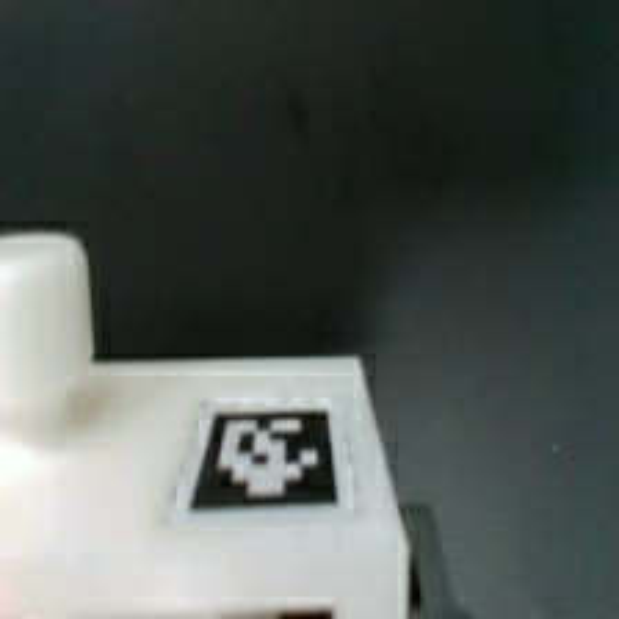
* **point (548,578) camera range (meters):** 0.119
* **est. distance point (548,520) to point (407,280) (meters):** 0.054
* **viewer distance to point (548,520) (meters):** 0.116
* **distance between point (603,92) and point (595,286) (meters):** 0.026
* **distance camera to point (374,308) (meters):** 0.106
